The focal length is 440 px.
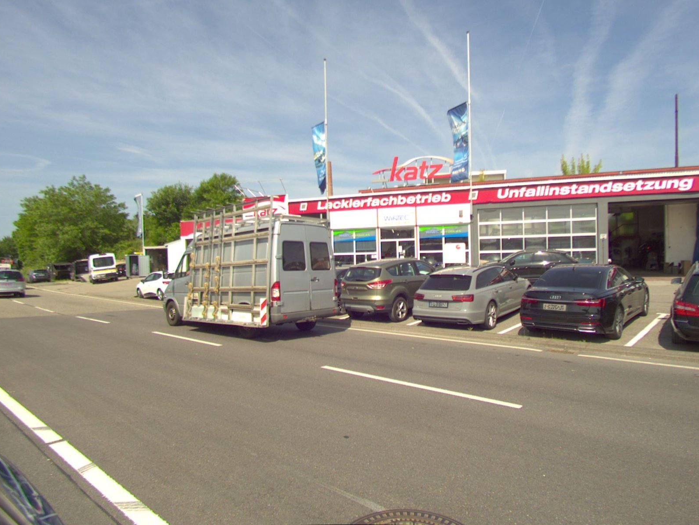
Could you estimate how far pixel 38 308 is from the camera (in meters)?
19.3

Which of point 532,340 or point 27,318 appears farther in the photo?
point 27,318

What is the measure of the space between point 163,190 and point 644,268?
48855mm

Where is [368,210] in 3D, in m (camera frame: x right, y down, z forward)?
(1.04, -2.67, 23.10)

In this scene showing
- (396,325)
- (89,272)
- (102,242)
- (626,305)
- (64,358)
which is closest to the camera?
(64,358)

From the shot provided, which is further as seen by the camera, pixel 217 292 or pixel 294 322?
pixel 217 292

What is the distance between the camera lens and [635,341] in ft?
27.8

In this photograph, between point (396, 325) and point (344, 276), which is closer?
point (344, 276)

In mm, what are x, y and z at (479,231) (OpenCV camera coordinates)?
(6465, -1470, 21414)

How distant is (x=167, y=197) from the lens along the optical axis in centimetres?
5196

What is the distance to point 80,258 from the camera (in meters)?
57.0

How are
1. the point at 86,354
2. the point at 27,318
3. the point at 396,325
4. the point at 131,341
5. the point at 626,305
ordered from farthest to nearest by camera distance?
the point at 27,318 → the point at 396,325 → the point at 131,341 → the point at 626,305 → the point at 86,354

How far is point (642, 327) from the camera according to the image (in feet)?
31.5

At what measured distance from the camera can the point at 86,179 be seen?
184 feet

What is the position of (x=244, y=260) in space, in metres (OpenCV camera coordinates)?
(-2.28, -0.03, 9.56)

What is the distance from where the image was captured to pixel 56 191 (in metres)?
56.6

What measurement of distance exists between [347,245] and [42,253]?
64903 millimetres

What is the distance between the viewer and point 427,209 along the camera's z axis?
72.3 feet

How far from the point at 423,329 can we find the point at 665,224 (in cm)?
2377

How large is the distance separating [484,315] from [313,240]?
4479mm

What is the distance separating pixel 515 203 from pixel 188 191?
43.4 meters

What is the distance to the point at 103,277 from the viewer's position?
38.4 m

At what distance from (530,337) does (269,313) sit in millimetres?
5318
